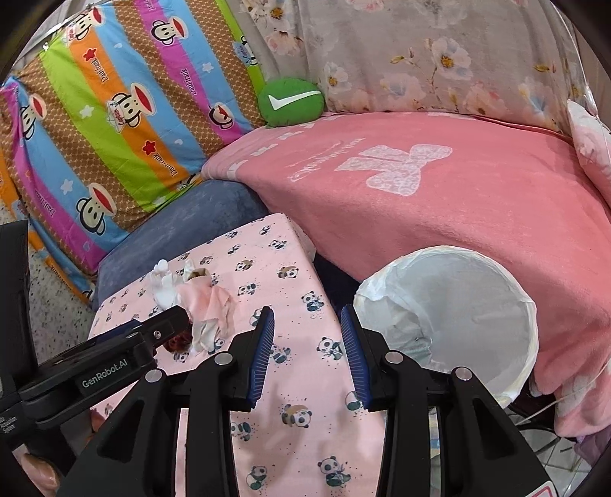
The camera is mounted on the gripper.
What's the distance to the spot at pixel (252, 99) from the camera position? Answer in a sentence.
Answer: The depth is 104.2 cm.
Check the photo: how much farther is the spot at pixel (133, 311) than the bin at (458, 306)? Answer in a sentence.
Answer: I'd say 10.3 cm.
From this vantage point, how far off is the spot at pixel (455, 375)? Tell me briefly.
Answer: Estimated at 6.2 cm.
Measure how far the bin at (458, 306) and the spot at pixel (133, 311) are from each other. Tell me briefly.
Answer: About 67.8 cm, straight-line.
